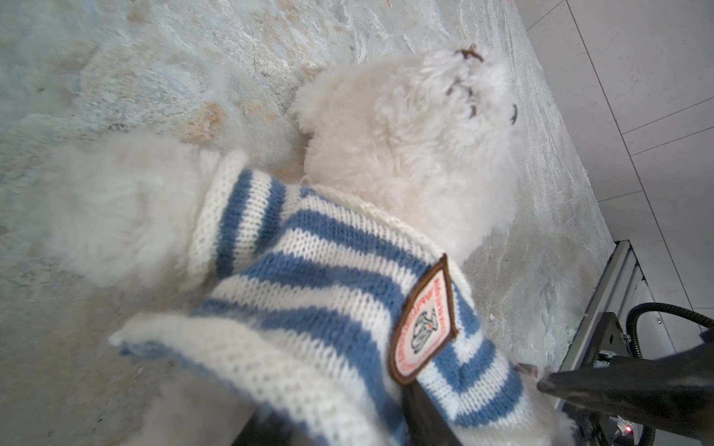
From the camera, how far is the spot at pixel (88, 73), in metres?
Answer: Approx. 0.12 metres.
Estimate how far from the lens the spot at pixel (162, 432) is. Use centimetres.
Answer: Approx. 10 centimetres.
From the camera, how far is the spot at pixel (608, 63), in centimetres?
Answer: Approx. 41 centimetres.
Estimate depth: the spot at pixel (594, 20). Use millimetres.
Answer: Approx. 410 millimetres.
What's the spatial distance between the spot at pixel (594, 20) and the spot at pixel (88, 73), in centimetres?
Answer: Approx. 66 centimetres.
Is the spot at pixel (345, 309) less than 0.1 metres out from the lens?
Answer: Yep.
